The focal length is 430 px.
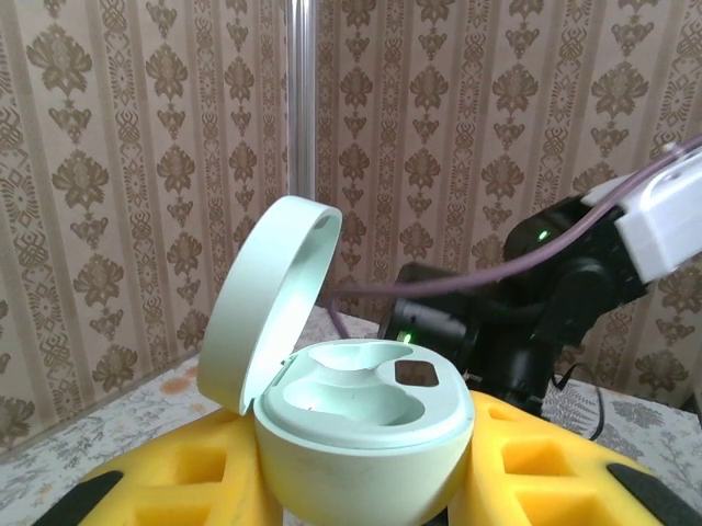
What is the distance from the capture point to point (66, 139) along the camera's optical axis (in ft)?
1.664

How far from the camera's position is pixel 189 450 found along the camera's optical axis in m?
0.069

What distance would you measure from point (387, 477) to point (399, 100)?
765 mm

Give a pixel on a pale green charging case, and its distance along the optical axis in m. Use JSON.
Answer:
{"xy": [362, 438], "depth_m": 0.060}

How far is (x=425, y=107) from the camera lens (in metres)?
0.733

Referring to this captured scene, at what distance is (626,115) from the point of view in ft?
1.951

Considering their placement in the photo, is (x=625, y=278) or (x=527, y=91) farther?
(x=527, y=91)

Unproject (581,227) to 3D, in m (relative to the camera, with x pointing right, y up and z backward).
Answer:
(0.134, 0.021, -0.251)

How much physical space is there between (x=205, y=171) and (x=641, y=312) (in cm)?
71.9

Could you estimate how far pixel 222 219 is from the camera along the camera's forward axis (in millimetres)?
747

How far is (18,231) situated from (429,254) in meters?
0.614

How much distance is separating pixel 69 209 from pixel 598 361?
80.7cm

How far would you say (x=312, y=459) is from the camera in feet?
0.200

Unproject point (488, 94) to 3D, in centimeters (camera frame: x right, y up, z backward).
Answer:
(21.3, 27.0, -67.8)

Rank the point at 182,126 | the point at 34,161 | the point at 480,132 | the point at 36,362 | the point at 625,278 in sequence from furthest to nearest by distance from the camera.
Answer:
the point at 480,132 > the point at 182,126 > the point at 36,362 > the point at 34,161 > the point at 625,278

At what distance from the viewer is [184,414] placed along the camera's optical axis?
0.562 m

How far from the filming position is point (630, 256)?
9.99 inches

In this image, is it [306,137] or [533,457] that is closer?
[533,457]
